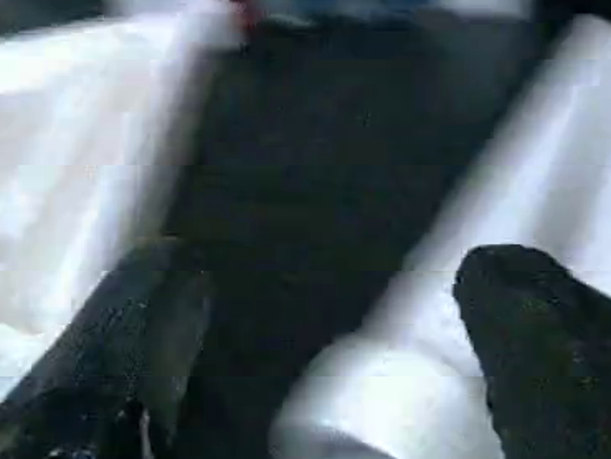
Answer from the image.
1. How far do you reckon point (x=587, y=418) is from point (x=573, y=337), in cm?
0.9 centimeters
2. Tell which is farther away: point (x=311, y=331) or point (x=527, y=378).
point (x=311, y=331)
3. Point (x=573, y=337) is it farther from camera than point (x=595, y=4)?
no
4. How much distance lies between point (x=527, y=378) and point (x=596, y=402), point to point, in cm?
1.4 centimeters
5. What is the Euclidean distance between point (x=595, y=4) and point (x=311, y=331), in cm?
53.4 centimeters
